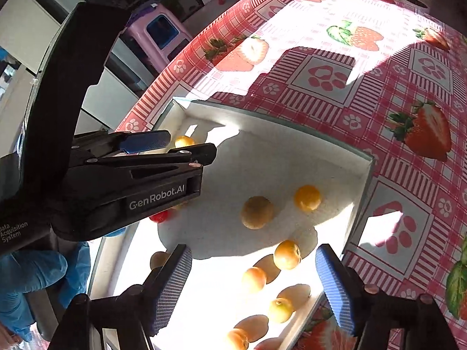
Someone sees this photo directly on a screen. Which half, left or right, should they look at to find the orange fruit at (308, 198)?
right
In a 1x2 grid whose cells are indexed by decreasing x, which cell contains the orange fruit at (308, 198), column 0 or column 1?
column 0
